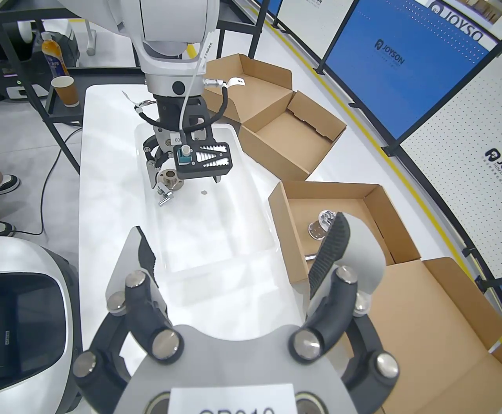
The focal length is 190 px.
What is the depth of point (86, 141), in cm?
38.6
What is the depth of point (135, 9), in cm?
16.9
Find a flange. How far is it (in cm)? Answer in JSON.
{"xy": [170, 175], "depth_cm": 40.7}
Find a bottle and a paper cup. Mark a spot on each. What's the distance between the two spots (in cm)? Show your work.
Bottle: at (52, 55), depth ≈ 64.4 cm
Paper cup: at (64, 90), depth ≈ 65.2 cm
Gap across the image ≈ 17.2 cm
Depth gap = 65.2 − 64.4 = 0.8 cm
Distance = √(gap across the image² + depth gap²) = √(17.2² + 0.8²) = 17.2 cm
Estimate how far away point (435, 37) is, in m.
1.10
